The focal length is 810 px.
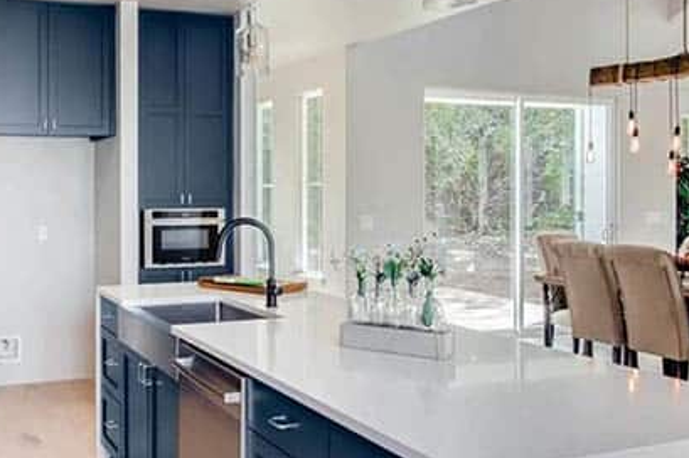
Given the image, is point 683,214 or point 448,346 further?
point 683,214

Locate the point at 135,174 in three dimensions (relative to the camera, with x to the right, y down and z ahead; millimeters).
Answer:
(-1392, -363, 5248)

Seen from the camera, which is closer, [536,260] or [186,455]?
[186,455]

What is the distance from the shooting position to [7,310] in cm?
553

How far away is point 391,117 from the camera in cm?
648

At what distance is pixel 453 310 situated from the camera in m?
7.60

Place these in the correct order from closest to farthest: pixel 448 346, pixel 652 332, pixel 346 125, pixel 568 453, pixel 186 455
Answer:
pixel 568 453 < pixel 448 346 < pixel 186 455 < pixel 652 332 < pixel 346 125

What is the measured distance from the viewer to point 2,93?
492 cm

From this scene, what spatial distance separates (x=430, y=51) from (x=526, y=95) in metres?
1.19

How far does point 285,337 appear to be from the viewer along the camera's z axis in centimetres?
265

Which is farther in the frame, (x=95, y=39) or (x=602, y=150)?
(x=602, y=150)

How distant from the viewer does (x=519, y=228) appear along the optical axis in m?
7.46

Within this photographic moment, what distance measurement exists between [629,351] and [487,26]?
2988 mm

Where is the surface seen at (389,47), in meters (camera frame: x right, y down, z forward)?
(0.35, -1.45, 6.47)

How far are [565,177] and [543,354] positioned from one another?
5.66 m

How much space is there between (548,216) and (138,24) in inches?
166

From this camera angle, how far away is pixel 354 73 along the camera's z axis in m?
6.30

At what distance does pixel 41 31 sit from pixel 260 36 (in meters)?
2.18

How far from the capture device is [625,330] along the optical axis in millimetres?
5370

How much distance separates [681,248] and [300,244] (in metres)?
3.44

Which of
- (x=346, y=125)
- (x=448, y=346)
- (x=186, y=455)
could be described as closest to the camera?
(x=448, y=346)

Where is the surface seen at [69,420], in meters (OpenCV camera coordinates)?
(-1.66, 1.16, 4.78)

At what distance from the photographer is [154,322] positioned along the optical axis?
10.3 ft
